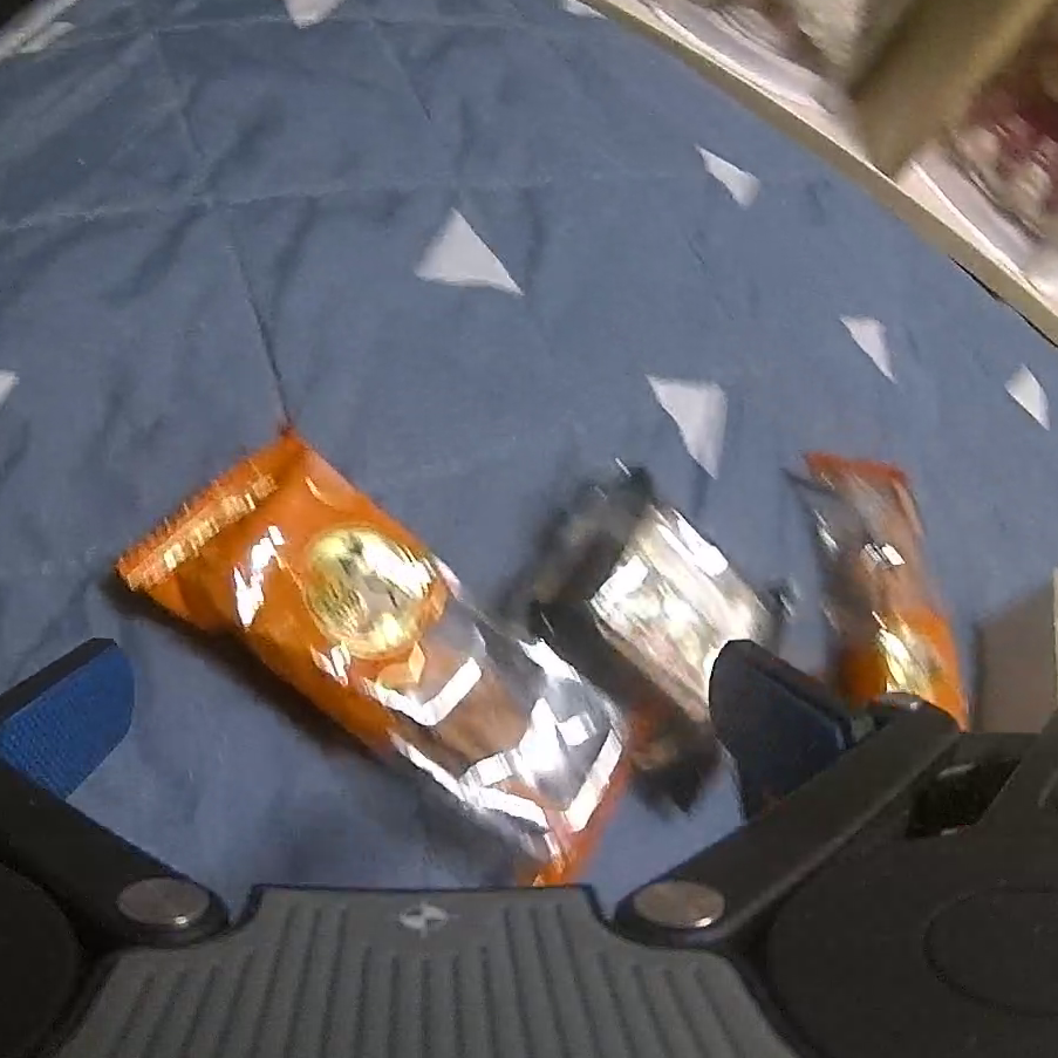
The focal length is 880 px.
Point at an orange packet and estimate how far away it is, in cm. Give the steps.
Pixel: (282, 559)
Opposite edges: (340, 724), (449, 576)
Apparent size = √((449 − 340)² + (724 − 576)²) = 184 px
Actual size ≈ 4.4 cm
Distance = focal length × actual size ÷ apparent size = 880 × 4.4 ÷ 184 = 21.0 cm
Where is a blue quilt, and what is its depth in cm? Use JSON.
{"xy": [302, 162], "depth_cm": 29.8}
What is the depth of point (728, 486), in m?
0.306
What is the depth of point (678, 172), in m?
0.389
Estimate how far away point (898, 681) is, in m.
0.267
